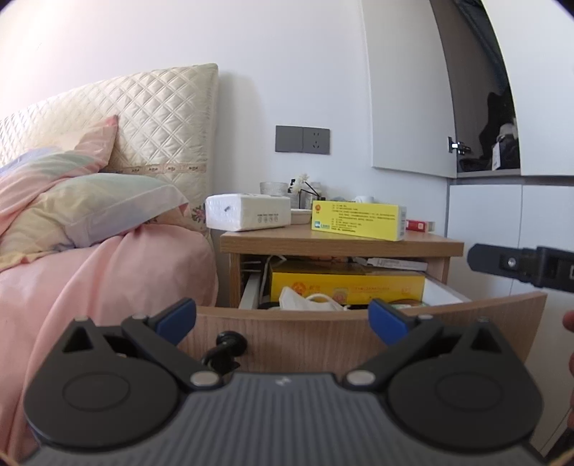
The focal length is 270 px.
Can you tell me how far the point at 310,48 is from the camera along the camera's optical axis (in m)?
0.740

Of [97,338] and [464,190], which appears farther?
[464,190]

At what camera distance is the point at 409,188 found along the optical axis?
83.4 centimetres

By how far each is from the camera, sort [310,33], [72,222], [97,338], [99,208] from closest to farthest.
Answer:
[97,338]
[72,222]
[99,208]
[310,33]

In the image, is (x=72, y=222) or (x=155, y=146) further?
(x=155, y=146)

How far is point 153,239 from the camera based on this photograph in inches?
16.21

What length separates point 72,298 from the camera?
0.557 ft

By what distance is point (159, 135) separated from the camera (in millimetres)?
624

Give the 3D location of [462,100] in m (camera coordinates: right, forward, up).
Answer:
(0.697, 0.762, 0.538)

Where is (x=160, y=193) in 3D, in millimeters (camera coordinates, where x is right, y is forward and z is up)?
(-236, 458, 84)

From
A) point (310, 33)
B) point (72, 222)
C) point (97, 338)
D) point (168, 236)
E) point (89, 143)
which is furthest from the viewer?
point (310, 33)

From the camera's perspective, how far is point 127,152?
61.8cm

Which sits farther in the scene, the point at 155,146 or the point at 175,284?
the point at 155,146

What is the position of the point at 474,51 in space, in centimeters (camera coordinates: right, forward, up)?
(84.2, 71.8, 83.2)

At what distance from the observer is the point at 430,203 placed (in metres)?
0.846

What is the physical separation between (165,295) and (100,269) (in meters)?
0.110

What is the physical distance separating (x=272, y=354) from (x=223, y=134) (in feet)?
2.419

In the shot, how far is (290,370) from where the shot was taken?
0.187m

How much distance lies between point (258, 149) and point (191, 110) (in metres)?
0.244

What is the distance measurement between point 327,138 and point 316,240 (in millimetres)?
537

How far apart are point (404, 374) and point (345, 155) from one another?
32.43 inches

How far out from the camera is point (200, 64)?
25.66 inches

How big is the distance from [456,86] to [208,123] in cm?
93.4
